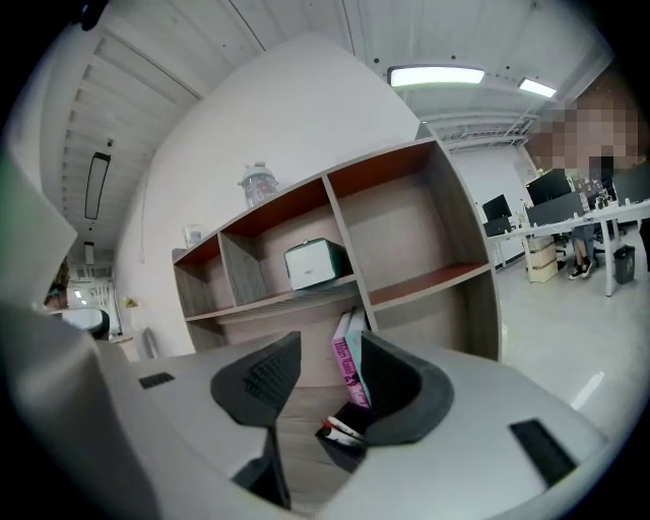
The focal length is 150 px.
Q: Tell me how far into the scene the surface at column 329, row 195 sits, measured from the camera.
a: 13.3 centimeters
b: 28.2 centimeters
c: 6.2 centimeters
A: b: 28.2 centimeters
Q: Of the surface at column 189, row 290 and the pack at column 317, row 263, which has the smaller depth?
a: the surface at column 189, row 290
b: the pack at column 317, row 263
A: b: the pack at column 317, row 263
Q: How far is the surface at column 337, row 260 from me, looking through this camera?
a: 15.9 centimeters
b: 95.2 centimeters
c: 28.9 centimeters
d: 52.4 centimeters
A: c: 28.9 centimeters
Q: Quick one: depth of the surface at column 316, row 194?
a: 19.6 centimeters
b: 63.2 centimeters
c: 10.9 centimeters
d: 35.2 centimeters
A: d: 35.2 centimeters
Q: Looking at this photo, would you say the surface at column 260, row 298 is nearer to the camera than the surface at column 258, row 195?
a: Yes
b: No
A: b: No
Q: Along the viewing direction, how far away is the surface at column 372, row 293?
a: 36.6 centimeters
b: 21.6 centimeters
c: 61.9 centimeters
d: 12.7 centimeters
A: a: 36.6 centimeters
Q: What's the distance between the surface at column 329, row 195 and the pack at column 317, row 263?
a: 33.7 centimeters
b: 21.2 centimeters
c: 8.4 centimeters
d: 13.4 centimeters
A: d: 13.4 centimeters
